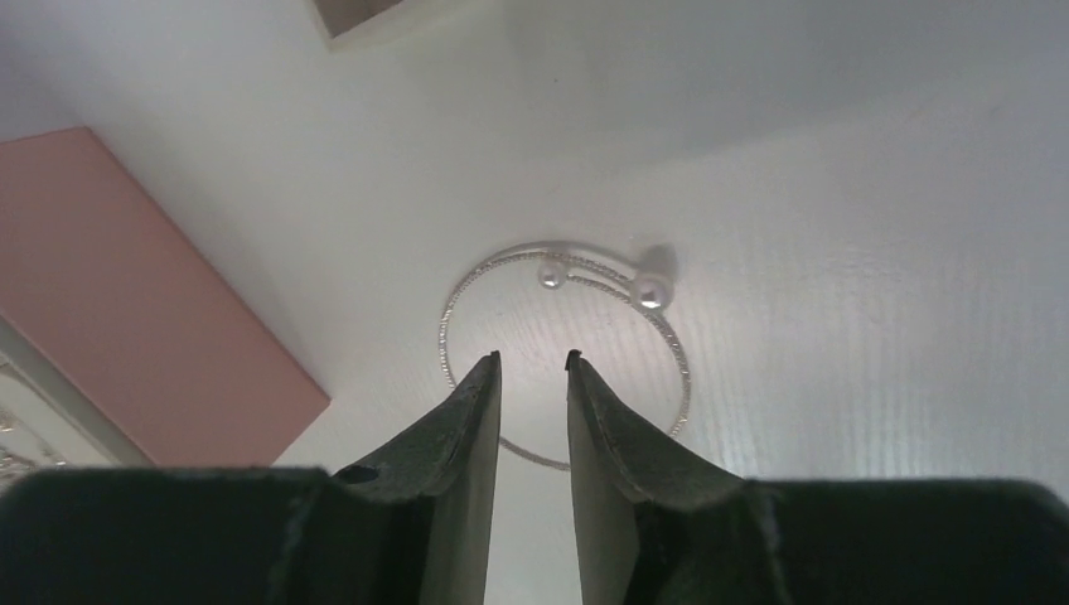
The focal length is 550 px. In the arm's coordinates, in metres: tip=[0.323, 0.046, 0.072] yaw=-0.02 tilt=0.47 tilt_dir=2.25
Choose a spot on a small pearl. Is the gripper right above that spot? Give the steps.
Small pearl: at (551, 270)
Where the gripper would land: (585, 266)
Gap right in the image ≈ -0.013 m
Gap up in the image ≈ -0.003 m
Image right, in the arm's axes = (cos(yaw), sin(yaw)) = (cos(-0.02), sin(-0.02)) = (1.000, -0.020)
Image up, in the arm's axes = (-sin(yaw), cos(yaw)) = (0.020, 1.000)
Move = gap right × image right + gap up × image up = -0.013 × (1.000, -0.020) + (-0.003) × (0.020, 1.000) = (-0.013, -0.003) m
Target = tip + move = (0.323, 0.046) + (-0.013, -0.003) = (0.310, 0.043) m
Distance to move = √((-0.013)² + (-0.003)²) = 0.013 m
Lined up (within 0.02 m)? 0.013 < 0.02, so yes
